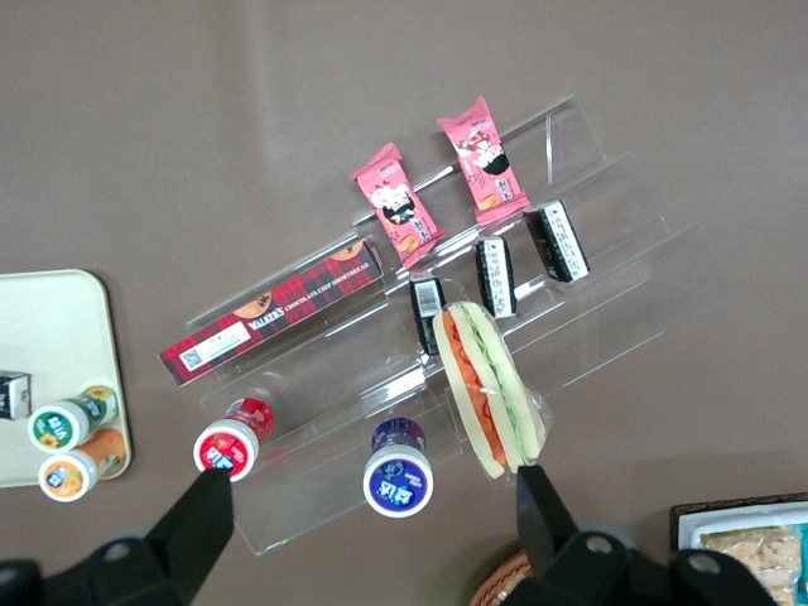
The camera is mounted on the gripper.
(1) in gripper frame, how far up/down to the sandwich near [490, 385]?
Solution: down 4.0 cm
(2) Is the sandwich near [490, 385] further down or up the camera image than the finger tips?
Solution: up
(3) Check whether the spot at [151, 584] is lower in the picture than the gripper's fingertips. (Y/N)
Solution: Y
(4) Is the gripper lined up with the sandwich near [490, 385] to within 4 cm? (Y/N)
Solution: N
